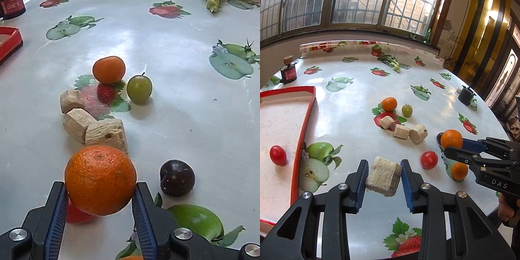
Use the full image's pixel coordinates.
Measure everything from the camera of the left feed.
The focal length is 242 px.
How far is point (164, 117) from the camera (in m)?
0.224
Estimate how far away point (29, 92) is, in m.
0.277
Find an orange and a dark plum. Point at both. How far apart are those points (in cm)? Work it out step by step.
Orange: at (100, 180), depth ≈ 10.6 cm
Dark plum: at (177, 177), depth ≈ 16.1 cm
Gap in the image plane ≈ 5.6 cm
Depth gap = 16.1 - 10.6 = 5.5 cm
Distance = sqrt(gap in the image plane^2 + depth gap^2) = sqrt(5.6^2 + 5.5^2) = 7.8 cm
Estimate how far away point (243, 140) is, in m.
0.192
